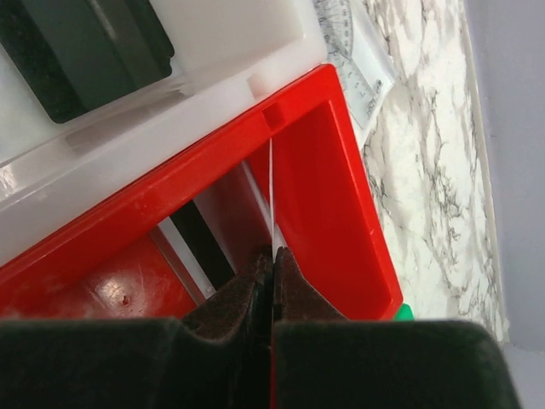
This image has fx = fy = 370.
Of the two, the spot at pixel (x=478, y=181) and the spot at pixel (x=197, y=209), the farther is the spot at pixel (x=478, y=181).
In the real scene, the spot at pixel (x=2, y=70) and the spot at pixel (x=2, y=138) are separated by 2.3 cm, point to point.
Looking through the camera, the spot at pixel (x=2, y=70) is about 13.1 cm away.
The spot at pixel (x=483, y=152) has a depth from the camera of 43.9 cm.
Measured from the camera, the spot at pixel (x=300, y=212) is 17.0 cm away.
The direct distance between the spot at pixel (x=478, y=181) and the spot at pixel (x=300, y=212) works out to 35.8 cm.
Measured in 3D, the distance from the spot at pixel (x=197, y=209) to the spot at pixel (x=483, y=152) is 40.7 cm.
The camera is separated from the spot at pixel (x=2, y=138) by 13.2 cm.
